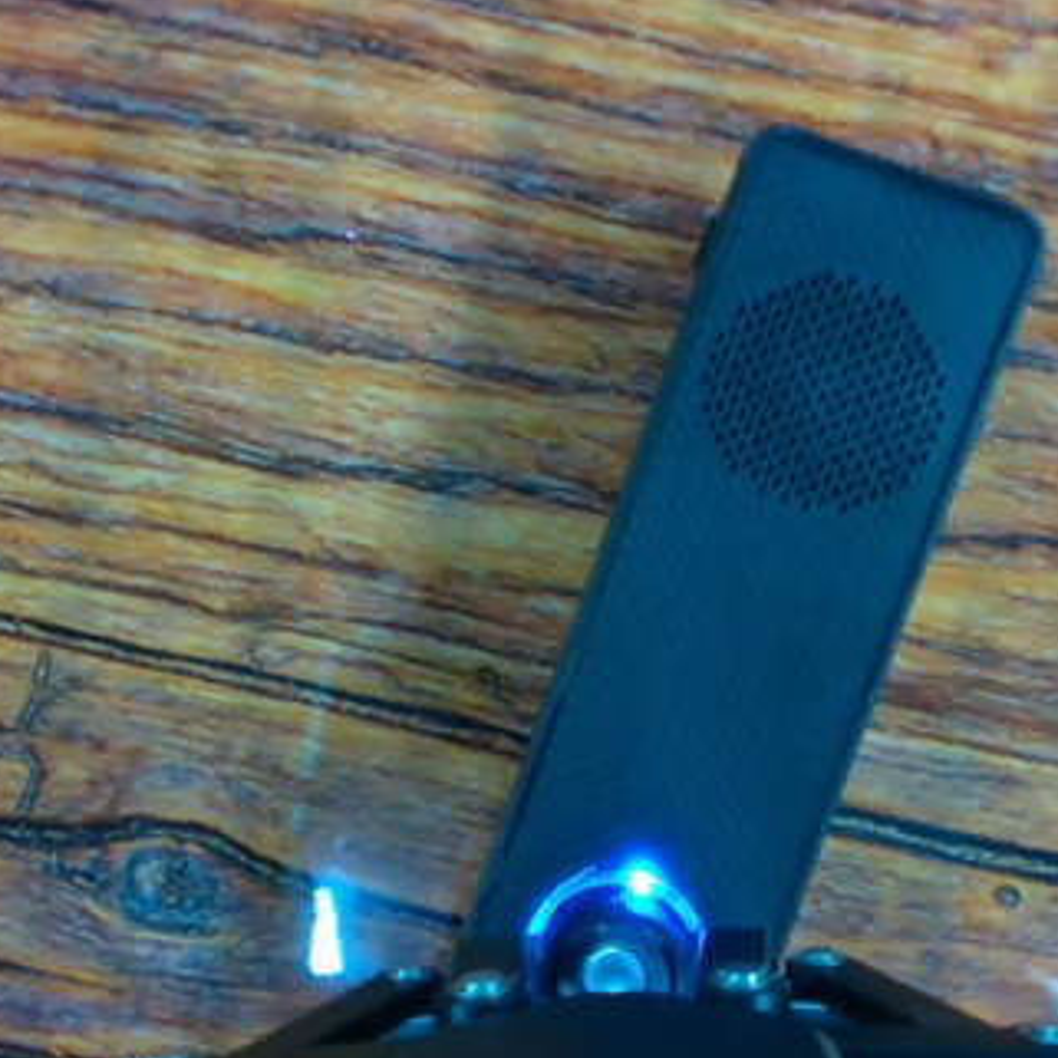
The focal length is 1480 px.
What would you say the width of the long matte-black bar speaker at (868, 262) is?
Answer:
59 millimeters
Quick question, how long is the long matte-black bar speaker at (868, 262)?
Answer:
140 millimeters
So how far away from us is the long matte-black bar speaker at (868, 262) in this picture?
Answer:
277 millimeters
